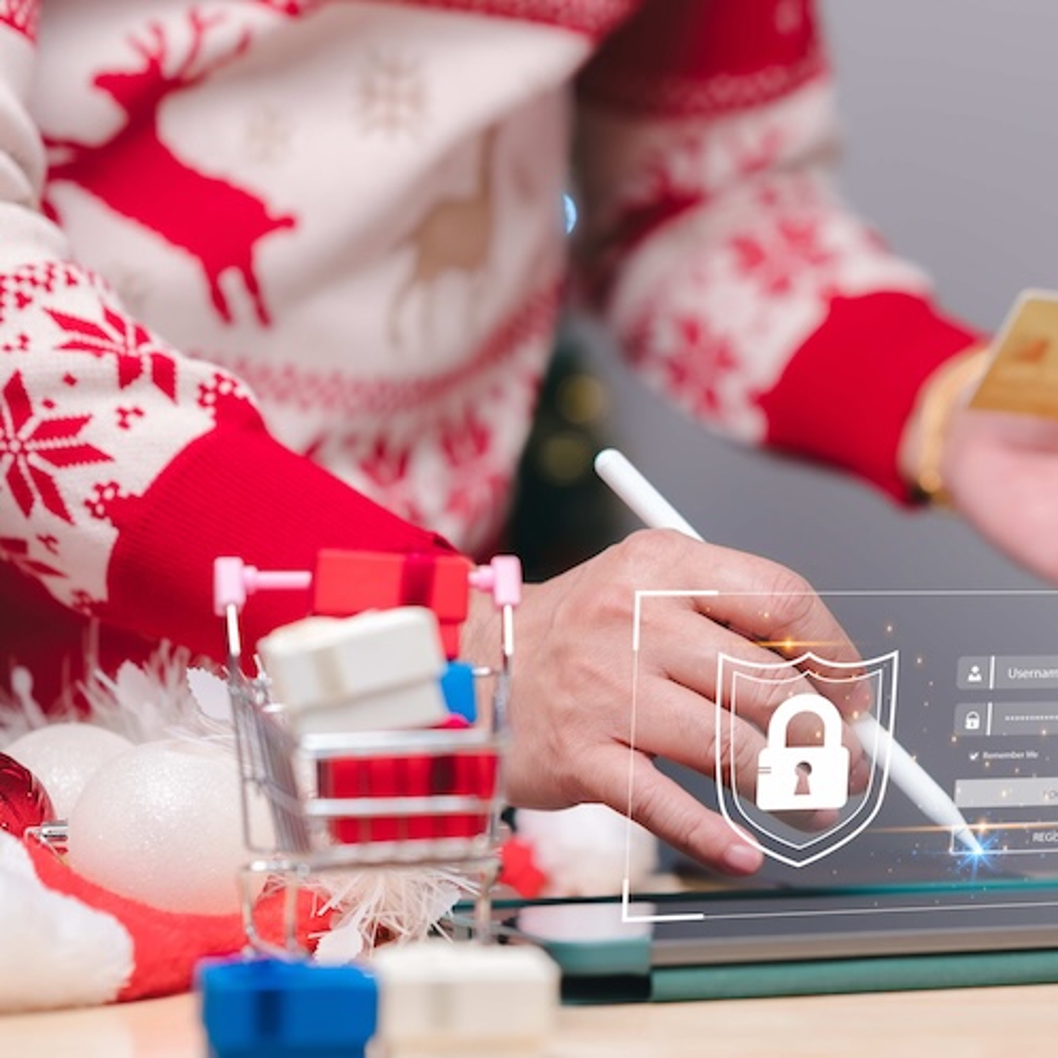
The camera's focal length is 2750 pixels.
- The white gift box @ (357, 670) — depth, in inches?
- About 22.6 in from the camera.
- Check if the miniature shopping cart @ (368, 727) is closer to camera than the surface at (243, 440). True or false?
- true
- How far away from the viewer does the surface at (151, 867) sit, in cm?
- Around 69.8 cm.
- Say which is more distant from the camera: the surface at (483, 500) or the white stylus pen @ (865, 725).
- The surface at (483, 500) is further away.
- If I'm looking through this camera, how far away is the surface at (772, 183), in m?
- Depth: 1.285 m.
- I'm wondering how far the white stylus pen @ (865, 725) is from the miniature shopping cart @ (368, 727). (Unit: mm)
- Estimated: 164 mm.
